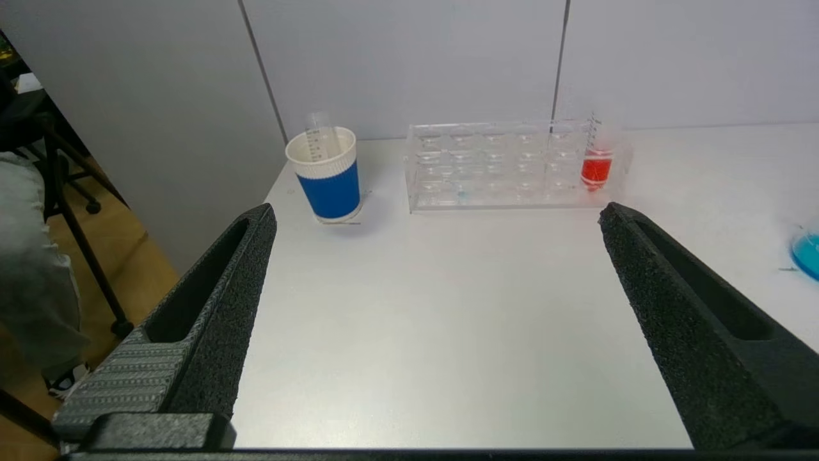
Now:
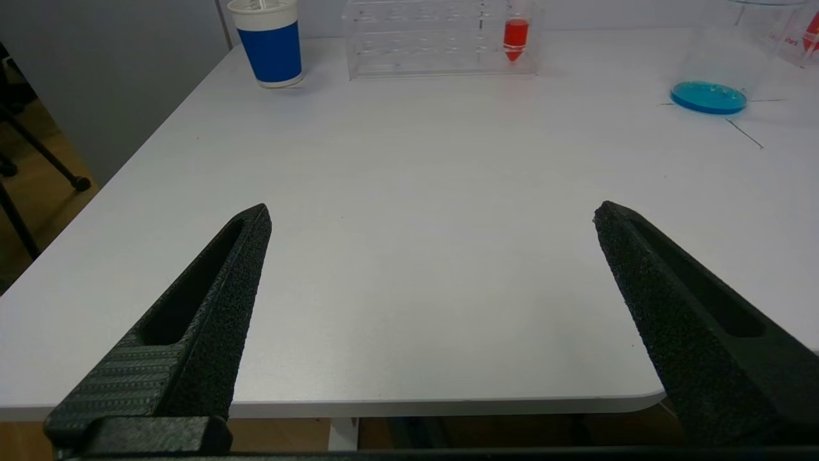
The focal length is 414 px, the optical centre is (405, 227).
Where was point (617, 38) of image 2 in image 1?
[711, 146]
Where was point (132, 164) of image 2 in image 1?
hidden
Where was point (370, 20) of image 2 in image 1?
[431, 129]
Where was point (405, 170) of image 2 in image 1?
[474, 376]
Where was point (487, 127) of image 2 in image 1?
[566, 304]
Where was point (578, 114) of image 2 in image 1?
hidden
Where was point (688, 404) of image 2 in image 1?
on the gripper
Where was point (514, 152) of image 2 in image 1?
[600, 353]
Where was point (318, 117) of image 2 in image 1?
[378, 276]
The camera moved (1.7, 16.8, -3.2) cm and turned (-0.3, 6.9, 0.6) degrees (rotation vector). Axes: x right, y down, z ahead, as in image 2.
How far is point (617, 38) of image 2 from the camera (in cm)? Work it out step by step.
Match in image 1: (711, 146)
Lens distortion: small
With the camera's turn undone = (711, 146) rotated by (0.3, -6.9, -0.6) degrees = (639, 147)
Parallax in y = 147 - 38 = 109 px
Pixels from centre = 147 - 227 = -80 px
Depth = (focal length × move down - pixels from centre × move ahead) / parallax = (414 × 16.8 - (-80) × (-3.2)) / 109 = (6955.2 - 256) / 109 = 6699.2 / 109 = 61.5 cm
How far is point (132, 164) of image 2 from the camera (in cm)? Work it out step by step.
Match in image 1: hidden, so can't triangulate
Estimated depth ≈ 39.2 cm
